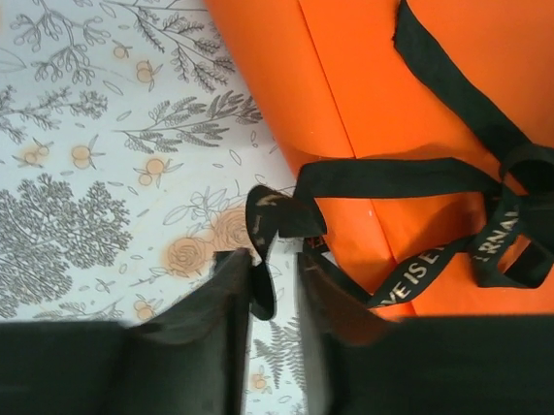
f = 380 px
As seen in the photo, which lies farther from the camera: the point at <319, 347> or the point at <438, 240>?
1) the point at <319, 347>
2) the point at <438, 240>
2
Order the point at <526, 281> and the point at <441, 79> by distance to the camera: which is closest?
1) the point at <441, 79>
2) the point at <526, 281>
1
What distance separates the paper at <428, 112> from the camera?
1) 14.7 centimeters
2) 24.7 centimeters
2
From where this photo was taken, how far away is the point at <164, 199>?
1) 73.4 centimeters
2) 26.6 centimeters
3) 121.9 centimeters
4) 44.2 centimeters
2
